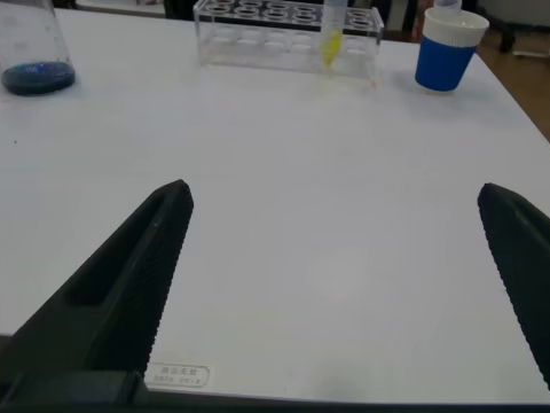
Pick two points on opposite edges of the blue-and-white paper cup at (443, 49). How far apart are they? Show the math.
Real span ≈ 6.4 cm
Edge pixels: (421, 46), (473, 54)
Apparent span = sqrt((473 - 421)^2 + (54 - 46)^2) = 53 px
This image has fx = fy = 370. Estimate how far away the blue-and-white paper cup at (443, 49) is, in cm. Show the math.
Distance = focal length * real span / apparent span = 370 * 6.4 / 53 = 44.7 cm
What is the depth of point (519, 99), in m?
2.207
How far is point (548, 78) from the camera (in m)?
2.466
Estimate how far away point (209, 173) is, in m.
0.339
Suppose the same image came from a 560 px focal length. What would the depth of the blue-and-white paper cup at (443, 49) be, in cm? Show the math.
Distance = focal length * real span / apparent span = 560 * 6.4 / 53 = 67.6 cm
